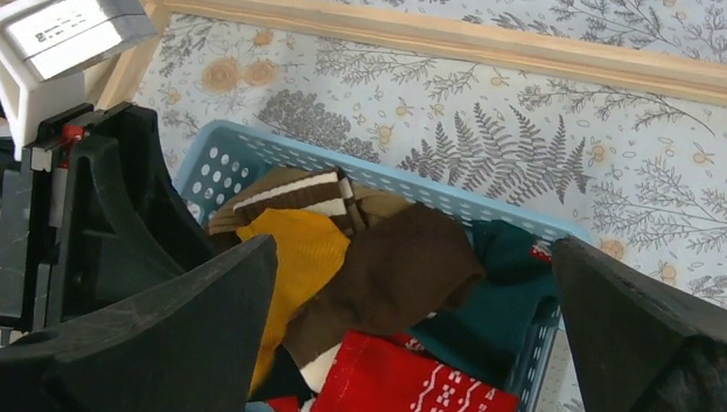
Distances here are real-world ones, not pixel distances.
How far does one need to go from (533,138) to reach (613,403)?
0.34 m

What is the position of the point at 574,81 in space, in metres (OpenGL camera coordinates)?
(0.183, 0.108, -0.416)

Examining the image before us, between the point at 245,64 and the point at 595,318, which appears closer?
the point at 595,318

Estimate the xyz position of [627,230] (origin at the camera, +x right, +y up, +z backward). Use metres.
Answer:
(0.206, -0.019, -0.375)

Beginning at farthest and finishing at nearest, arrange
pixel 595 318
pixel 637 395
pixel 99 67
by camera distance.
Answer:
pixel 99 67 → pixel 595 318 → pixel 637 395

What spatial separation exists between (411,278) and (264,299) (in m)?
0.20

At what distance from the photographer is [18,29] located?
0.644 feet

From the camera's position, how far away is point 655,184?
14.89 inches

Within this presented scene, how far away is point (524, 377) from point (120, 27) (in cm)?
30.0

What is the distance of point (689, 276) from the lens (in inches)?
14.03

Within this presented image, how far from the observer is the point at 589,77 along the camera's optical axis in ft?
1.32

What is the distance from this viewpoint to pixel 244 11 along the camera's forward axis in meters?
0.49

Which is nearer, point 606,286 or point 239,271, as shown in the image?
point 606,286

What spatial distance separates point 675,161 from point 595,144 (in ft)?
0.21

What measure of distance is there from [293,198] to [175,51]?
26.3 cm

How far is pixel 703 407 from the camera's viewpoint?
0.225 feet

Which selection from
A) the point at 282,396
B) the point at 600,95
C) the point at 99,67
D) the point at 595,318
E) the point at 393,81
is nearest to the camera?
the point at 595,318

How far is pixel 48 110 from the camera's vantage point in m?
0.21

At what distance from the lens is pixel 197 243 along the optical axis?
0.28 m

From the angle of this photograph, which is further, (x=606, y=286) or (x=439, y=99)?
(x=439, y=99)

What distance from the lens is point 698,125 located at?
0.38m

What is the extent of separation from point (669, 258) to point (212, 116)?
16.40 inches

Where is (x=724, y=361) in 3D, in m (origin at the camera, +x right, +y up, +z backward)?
(0.048, -0.021, -0.063)
